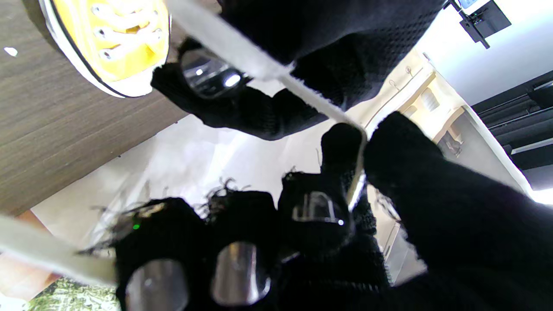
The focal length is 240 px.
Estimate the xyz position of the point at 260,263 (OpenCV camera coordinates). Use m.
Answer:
(-0.004, 0.027, 0.062)

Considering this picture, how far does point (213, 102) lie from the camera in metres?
0.11

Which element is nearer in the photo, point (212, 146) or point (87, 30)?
point (87, 30)

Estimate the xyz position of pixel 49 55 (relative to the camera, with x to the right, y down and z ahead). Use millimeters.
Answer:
(-172, -80, 178)

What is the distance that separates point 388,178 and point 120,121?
0.35 metres

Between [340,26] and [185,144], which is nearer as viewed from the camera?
[340,26]

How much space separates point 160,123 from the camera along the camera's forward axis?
1.318 feet

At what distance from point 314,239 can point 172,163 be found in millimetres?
418

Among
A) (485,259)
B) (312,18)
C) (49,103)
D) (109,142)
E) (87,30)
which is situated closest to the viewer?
(485,259)

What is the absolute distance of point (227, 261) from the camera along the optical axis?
0.06 meters

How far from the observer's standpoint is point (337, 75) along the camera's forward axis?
0.352 feet

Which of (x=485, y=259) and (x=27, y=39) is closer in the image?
(x=485, y=259)

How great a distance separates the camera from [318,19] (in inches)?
2.87

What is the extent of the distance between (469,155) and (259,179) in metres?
0.75

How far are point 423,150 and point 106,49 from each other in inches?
7.80

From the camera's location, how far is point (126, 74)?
0.19 meters

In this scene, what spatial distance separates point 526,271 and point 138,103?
36.5cm

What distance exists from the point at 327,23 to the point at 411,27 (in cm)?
4.1

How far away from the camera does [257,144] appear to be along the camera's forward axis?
0.52 m

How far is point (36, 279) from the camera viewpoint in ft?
1.03

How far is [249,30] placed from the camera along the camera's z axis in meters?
0.07

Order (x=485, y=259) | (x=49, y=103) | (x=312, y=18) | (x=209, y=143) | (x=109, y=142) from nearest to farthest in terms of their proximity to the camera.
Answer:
(x=485, y=259), (x=312, y=18), (x=49, y=103), (x=109, y=142), (x=209, y=143)

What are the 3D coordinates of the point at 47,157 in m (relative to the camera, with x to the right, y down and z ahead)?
(-0.260, -0.002, 0.267)
